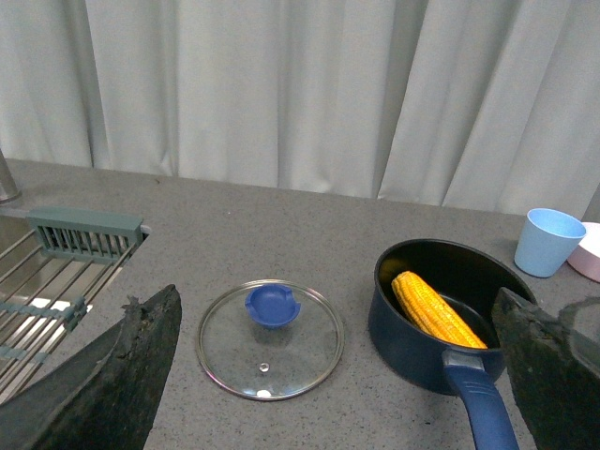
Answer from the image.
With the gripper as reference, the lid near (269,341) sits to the left.
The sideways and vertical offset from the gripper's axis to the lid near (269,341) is 4.4cm to the left and 25.7cm down.
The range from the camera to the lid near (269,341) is 42.9cm.
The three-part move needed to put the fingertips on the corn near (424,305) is 12.8cm to the right, 21.1cm down and 23.8cm forward.
